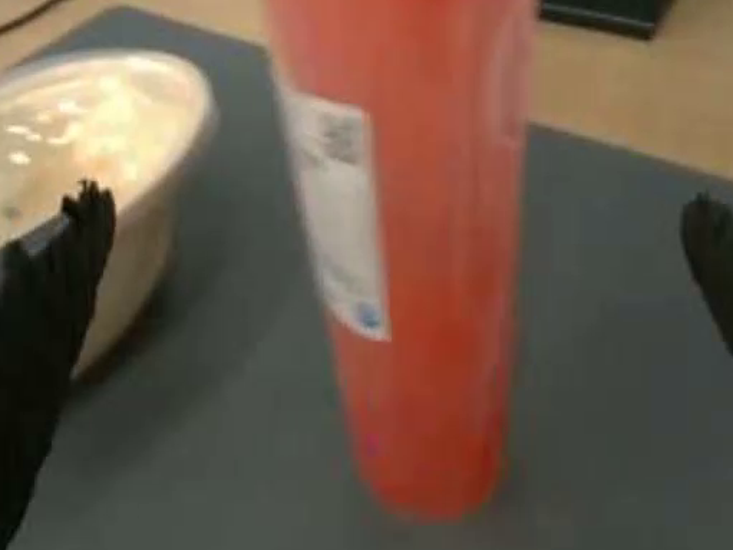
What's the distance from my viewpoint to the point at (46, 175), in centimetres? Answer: 35.0 centimetres
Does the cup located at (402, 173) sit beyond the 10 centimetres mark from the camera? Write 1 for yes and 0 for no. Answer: 1
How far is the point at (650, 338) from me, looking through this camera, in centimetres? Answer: 28.6 centimetres
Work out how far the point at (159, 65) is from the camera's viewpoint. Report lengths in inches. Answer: 13.6 inches
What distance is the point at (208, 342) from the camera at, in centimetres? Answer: 31.4 centimetres
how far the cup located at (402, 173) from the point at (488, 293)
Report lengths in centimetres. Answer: 4.6 centimetres
